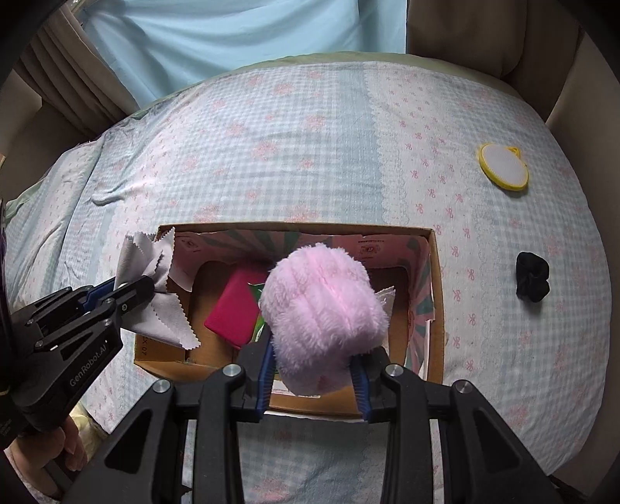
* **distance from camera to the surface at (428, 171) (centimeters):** 33
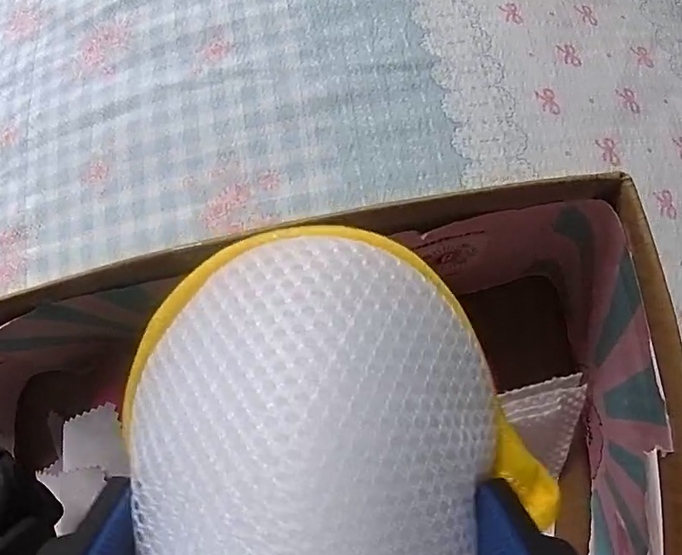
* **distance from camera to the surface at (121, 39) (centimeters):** 31
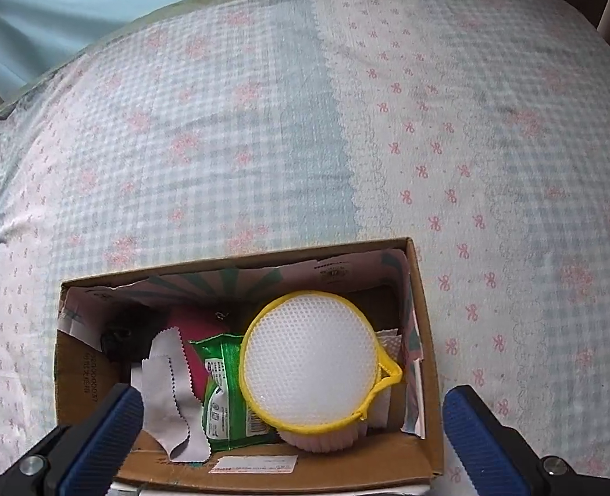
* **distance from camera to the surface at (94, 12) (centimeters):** 74
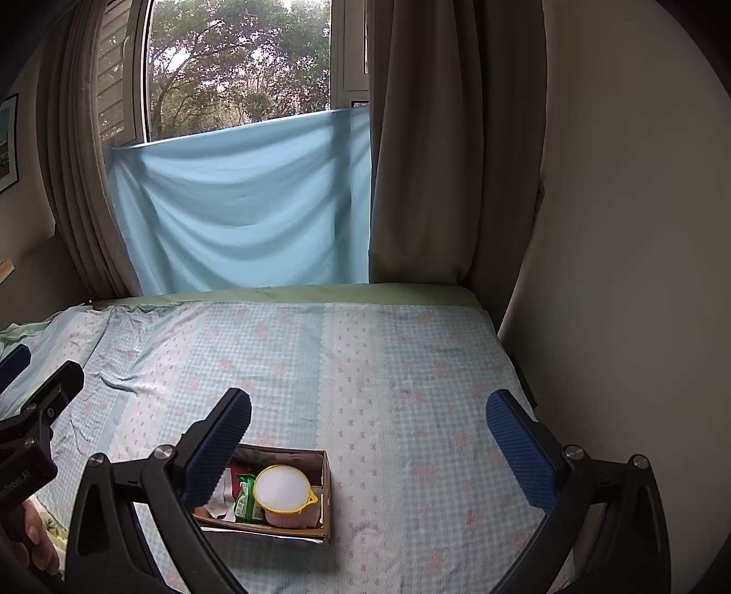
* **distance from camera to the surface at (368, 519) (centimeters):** 44
